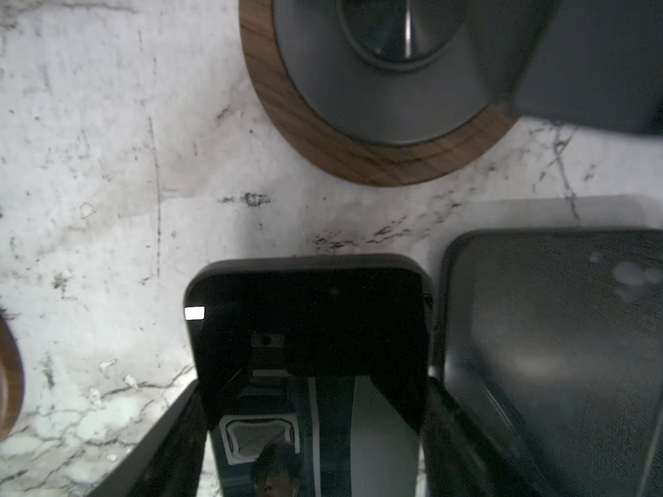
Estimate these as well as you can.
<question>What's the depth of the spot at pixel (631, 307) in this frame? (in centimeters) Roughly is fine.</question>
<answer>Depth: 10 centimeters.</answer>
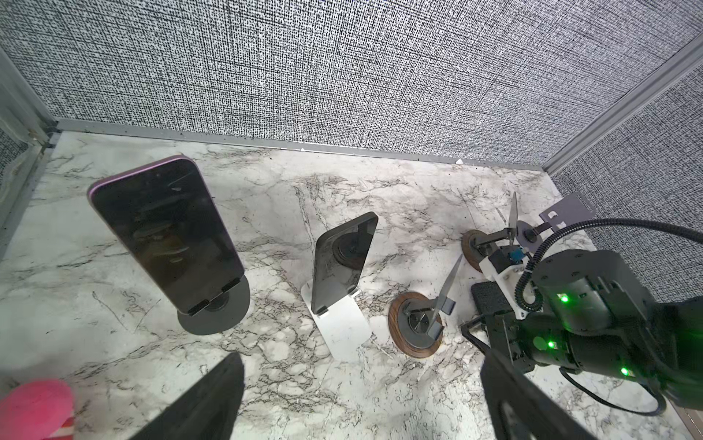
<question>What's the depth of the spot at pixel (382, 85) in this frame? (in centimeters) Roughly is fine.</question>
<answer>Depth: 48 centimeters.</answer>
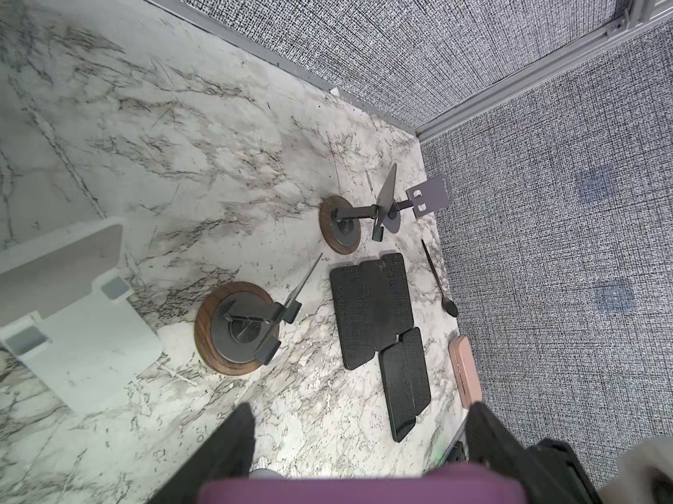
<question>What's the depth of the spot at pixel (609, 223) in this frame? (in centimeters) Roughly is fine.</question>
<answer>Depth: 57 centimeters.</answer>
